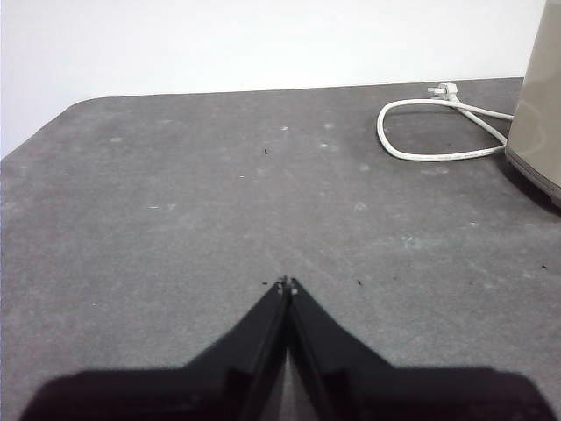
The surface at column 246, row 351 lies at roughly 0.085 meters from the camera.
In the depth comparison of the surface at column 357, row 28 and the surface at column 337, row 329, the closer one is the surface at column 337, row 329.
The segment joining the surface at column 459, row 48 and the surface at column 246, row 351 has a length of 0.809 meters.
